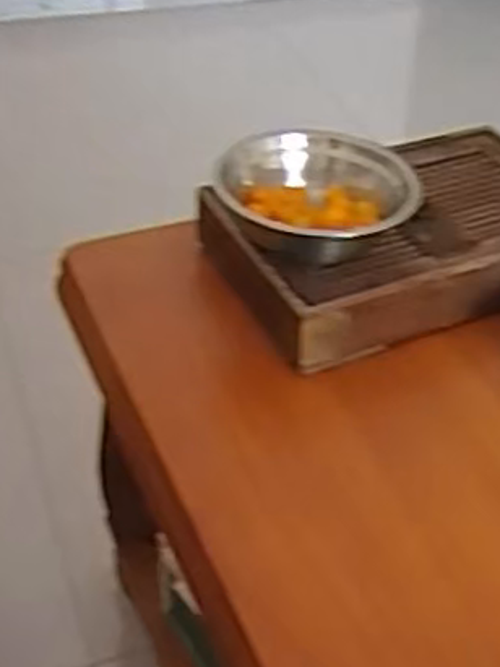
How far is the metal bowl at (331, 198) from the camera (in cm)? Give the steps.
Edges: (218, 160), (417, 213)
Actual size ≈ 17.8 cm
Apparent size = √((417 - 218)² + (213 - 160)²) = 206 px
Focal length ≈ 1000 px
Distance from the camera = focal length · actual size / apparent size = 1000 · 17.8 / 206 = 86.4 cm
